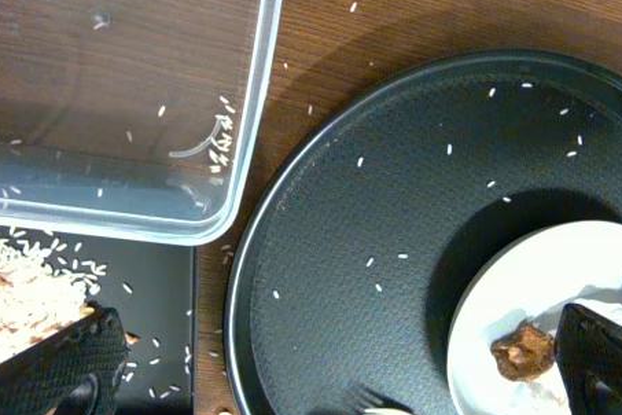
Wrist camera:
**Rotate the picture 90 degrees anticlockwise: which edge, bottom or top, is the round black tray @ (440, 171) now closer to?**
top

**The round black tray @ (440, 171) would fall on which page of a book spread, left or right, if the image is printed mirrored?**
left

